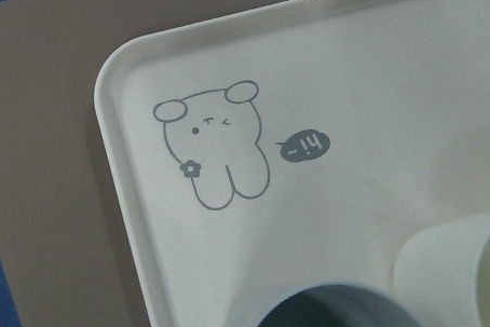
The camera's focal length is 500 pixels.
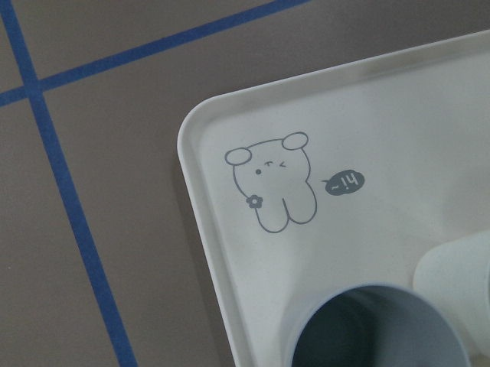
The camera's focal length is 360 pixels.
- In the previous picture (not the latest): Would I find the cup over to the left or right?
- Right.
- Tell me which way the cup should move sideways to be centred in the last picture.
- Left.
